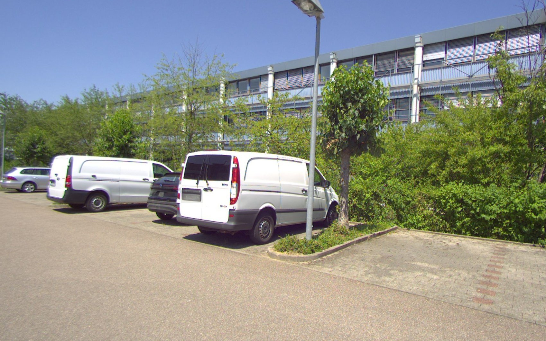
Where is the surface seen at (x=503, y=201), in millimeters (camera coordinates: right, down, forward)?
(5694, 737, 7610)

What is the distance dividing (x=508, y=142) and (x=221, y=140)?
25.0m

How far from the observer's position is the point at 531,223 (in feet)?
24.6

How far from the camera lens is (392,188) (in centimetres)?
967

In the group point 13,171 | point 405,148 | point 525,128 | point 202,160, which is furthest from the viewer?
point 13,171

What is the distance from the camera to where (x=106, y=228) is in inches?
310

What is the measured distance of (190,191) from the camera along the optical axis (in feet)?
21.9

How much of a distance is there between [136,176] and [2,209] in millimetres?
4065

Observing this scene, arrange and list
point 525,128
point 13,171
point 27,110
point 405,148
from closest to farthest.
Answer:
point 525,128
point 405,148
point 13,171
point 27,110

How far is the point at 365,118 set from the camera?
702 cm

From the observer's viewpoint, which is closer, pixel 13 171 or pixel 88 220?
pixel 88 220

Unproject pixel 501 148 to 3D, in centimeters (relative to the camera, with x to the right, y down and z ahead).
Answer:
(623, -57, 841)

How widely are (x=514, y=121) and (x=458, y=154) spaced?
7.47 ft

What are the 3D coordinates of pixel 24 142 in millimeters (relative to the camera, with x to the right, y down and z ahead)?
(-15514, -1688, 20437)

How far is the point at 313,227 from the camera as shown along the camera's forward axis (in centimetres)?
835

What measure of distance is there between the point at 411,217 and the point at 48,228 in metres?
9.36

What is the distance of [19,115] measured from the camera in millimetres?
32070

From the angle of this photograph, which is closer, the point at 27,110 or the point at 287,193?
the point at 287,193

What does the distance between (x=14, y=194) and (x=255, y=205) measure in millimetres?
15019

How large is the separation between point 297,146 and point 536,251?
10.3 m

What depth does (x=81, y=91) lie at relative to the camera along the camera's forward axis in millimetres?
31670

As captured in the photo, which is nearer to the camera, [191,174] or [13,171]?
[191,174]

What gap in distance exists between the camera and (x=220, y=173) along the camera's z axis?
6092 millimetres
